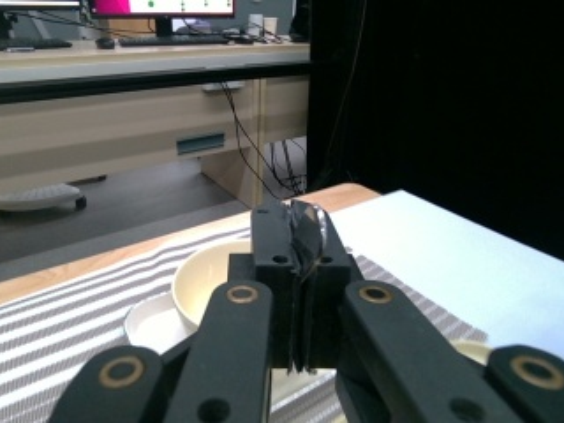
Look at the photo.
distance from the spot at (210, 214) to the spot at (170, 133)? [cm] 48.0cm
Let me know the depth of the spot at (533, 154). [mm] 1129mm
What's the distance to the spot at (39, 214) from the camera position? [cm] 169.4cm
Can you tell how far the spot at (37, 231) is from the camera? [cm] 156.5cm
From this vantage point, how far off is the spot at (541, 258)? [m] 0.476m
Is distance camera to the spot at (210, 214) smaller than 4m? Yes
